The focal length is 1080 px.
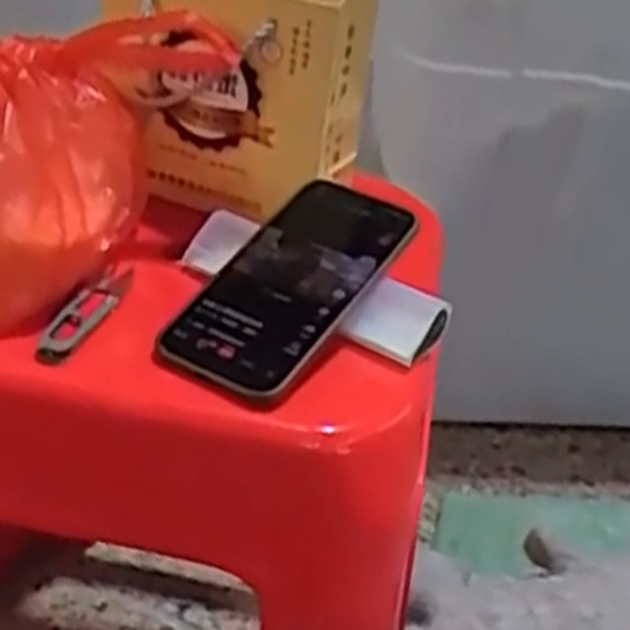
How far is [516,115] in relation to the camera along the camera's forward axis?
1.033 meters

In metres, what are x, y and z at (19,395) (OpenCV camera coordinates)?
(-0.147, 0.040, 0.530)

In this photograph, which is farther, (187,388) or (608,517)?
(608,517)

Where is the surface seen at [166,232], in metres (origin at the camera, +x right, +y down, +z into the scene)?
(-0.091, -0.050, 0.654)

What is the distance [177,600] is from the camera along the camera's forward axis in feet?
3.334

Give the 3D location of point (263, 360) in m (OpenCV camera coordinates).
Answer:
(-0.025, 0.023, 0.527)

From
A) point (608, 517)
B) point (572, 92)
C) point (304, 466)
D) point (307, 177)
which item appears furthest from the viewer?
point (608, 517)

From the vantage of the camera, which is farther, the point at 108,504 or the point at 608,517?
the point at 608,517

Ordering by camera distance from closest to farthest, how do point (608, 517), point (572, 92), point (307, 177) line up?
point (307, 177), point (572, 92), point (608, 517)

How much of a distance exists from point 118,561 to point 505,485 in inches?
17.18

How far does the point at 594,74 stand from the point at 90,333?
0.596 metres

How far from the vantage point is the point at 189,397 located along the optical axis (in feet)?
1.712

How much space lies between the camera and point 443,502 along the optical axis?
117.0 cm

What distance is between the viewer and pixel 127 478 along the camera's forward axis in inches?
20.78

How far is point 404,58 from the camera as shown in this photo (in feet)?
3.189

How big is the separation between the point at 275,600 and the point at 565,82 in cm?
62.1

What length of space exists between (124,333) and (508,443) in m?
0.783

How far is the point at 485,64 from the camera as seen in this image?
3.209ft

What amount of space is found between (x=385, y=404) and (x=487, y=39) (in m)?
0.501

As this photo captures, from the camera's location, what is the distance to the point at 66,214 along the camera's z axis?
53.8 centimetres

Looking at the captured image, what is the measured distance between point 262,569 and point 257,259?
0.549 ft

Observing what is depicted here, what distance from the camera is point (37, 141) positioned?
52.3 centimetres

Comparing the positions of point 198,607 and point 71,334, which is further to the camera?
point 198,607
